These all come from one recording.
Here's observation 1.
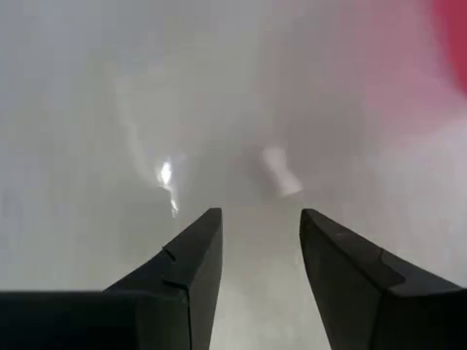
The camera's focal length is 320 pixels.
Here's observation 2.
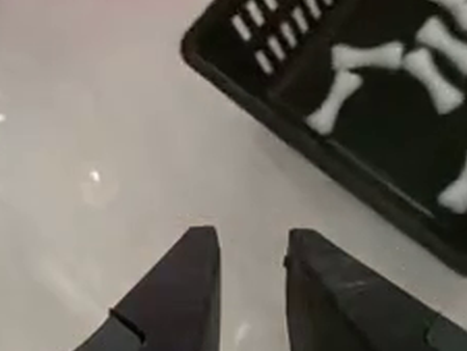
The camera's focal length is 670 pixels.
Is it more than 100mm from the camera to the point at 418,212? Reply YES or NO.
YES.
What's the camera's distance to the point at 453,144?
224mm.
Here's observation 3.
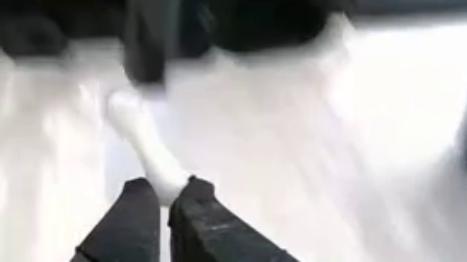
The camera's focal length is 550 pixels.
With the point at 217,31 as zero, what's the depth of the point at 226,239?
-92mm.
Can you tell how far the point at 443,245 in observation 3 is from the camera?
356mm.
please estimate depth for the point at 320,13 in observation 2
241mm.
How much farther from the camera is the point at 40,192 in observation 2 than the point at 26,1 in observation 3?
90mm.
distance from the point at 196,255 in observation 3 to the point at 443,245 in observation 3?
304mm.
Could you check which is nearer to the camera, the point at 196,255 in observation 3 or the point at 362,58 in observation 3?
The point at 196,255 in observation 3.
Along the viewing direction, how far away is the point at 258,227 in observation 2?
234mm.
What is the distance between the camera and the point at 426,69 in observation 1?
162mm.
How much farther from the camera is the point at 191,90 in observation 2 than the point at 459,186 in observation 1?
87mm.
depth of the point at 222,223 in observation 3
88mm.
